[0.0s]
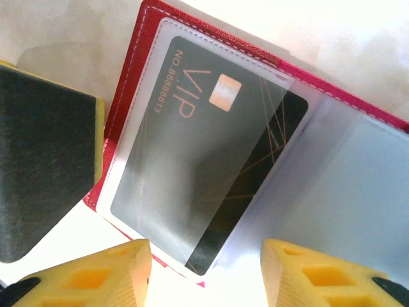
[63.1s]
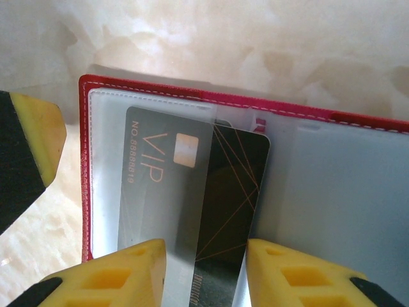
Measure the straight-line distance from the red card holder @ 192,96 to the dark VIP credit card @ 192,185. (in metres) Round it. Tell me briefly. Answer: That's roughly 0.03 metres.
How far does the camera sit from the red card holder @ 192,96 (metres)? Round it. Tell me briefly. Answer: The depth is 0.09 metres.
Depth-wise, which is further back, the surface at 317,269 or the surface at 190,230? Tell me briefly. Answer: The surface at 190,230 is more distant.
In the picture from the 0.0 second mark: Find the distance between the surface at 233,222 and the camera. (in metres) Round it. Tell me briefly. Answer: Roughly 0.11 metres from the viewpoint.
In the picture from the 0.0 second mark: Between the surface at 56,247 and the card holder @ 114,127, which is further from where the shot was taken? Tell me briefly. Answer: The farther one is the surface at 56,247.
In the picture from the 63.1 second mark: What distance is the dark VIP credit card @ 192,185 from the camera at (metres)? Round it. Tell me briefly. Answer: Roughly 0.10 metres.
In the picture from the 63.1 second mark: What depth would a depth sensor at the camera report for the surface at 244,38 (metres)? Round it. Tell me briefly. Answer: Somewhere near 0.08 metres.
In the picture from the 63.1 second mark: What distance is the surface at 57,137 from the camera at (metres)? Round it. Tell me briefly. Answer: Around 0.11 metres.
